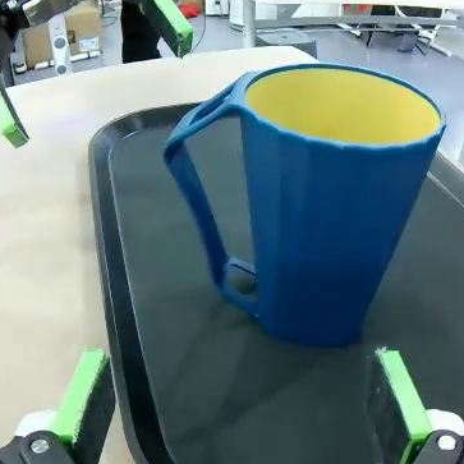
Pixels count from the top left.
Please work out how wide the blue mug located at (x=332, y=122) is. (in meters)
0.101 m.

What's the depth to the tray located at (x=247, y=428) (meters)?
0.189 m.

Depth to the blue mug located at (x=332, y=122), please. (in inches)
7.9 in.

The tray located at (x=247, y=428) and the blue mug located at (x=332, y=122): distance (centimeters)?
14.1 cm.

